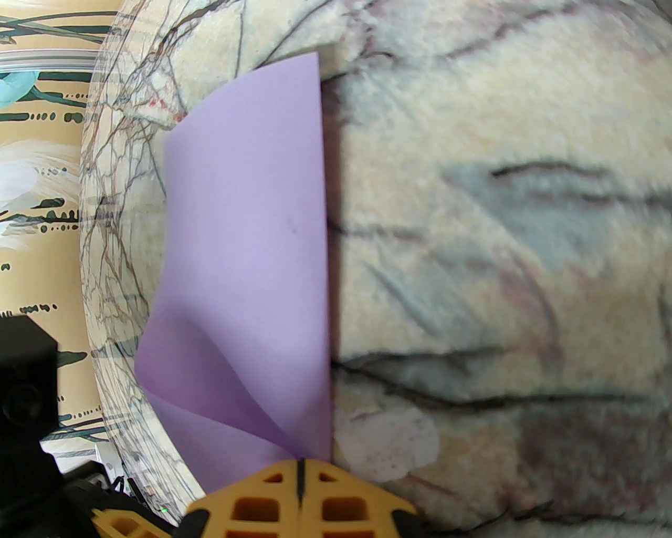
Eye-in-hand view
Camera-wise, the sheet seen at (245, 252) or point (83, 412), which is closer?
Between the sheet seen at (245, 252) and point (83, 412), the one that comes first in depth is the sheet seen at (245, 252).

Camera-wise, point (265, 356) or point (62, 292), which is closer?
Between point (265, 356) and point (62, 292), the one that comes first in depth is point (265, 356).

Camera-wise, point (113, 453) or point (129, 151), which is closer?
Between point (113, 453) and point (129, 151), the one that comes first in depth is point (129, 151).

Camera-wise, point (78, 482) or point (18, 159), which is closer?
Between point (78, 482) and point (18, 159), the one that comes first in depth is point (78, 482).

